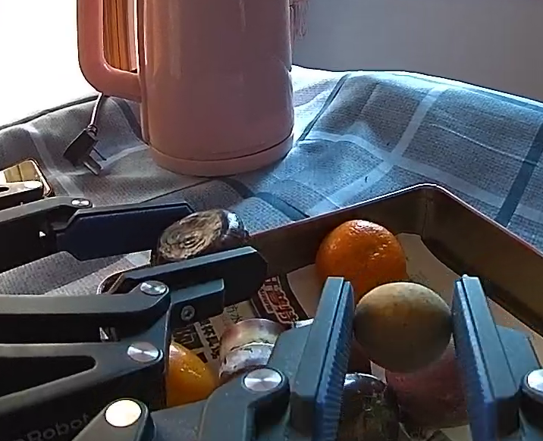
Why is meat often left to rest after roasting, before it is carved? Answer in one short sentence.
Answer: Resting helps the meat keep its juices when it is cut.
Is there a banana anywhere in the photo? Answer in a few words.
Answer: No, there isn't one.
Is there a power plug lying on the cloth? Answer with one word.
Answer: Yes
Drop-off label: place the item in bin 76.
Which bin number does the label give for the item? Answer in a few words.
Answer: Bin 76
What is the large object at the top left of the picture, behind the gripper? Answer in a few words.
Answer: A pink jug or kettle
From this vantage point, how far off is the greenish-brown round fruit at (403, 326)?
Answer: 4.4 inches
